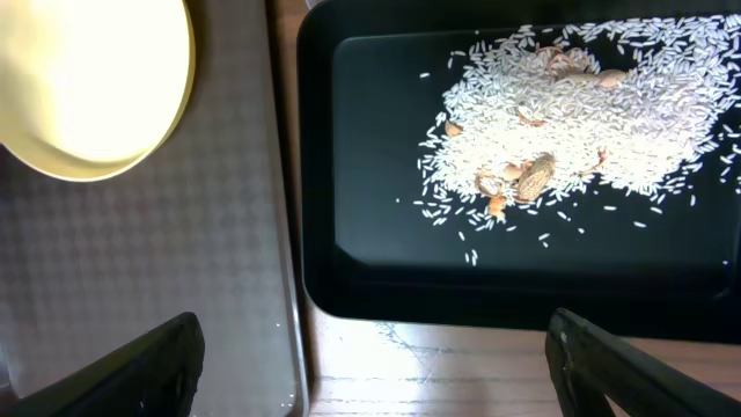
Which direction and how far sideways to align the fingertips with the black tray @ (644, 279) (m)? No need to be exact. Right: 0.17 meters
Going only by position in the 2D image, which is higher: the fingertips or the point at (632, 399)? The fingertips
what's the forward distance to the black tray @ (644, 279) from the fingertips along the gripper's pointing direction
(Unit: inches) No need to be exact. Approximately 5 inches
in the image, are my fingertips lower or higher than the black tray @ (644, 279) Lower
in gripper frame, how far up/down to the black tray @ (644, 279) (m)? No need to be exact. Down: 0.07 meters
